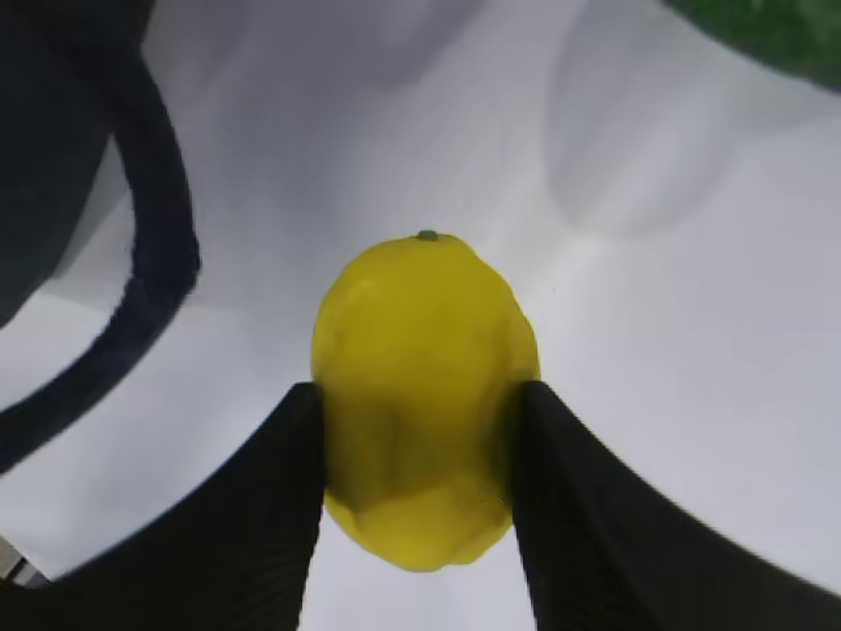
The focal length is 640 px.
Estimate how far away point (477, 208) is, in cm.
20.5
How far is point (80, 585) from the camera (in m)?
0.062
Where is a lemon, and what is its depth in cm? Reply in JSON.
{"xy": [425, 347], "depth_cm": 11.0}
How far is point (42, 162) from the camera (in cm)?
20.8
